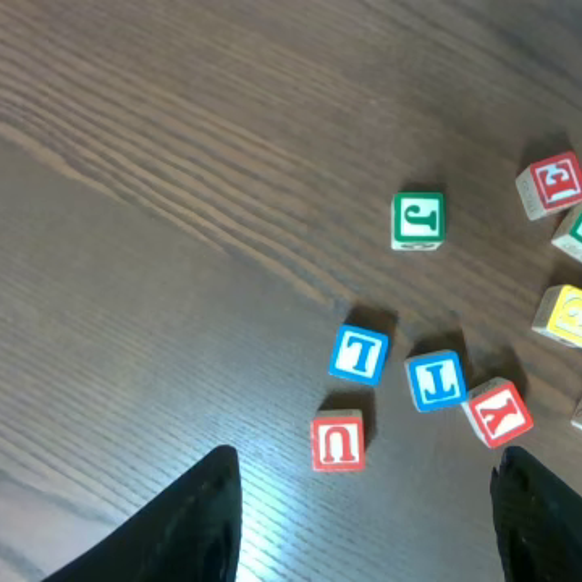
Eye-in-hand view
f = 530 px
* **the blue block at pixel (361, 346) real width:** 30 mm
